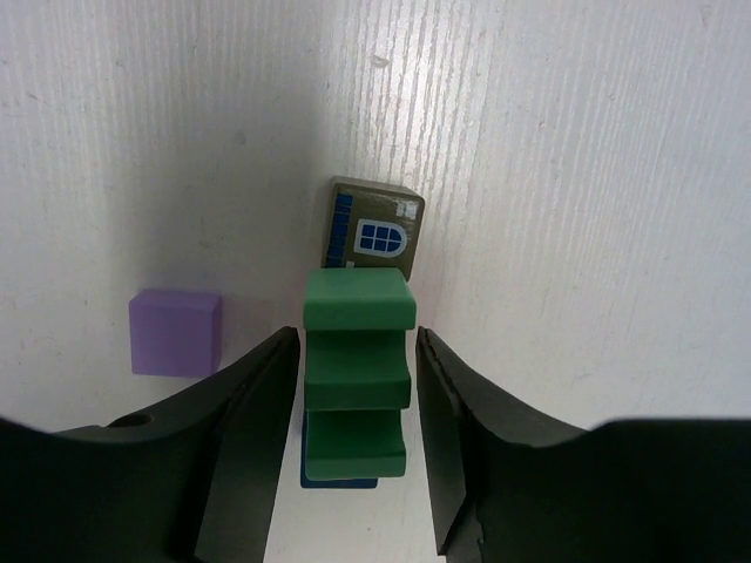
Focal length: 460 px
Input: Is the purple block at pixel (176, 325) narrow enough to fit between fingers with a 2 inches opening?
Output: yes
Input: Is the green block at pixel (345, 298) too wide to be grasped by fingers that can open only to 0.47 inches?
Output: yes
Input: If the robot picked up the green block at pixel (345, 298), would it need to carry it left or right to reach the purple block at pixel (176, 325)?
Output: left
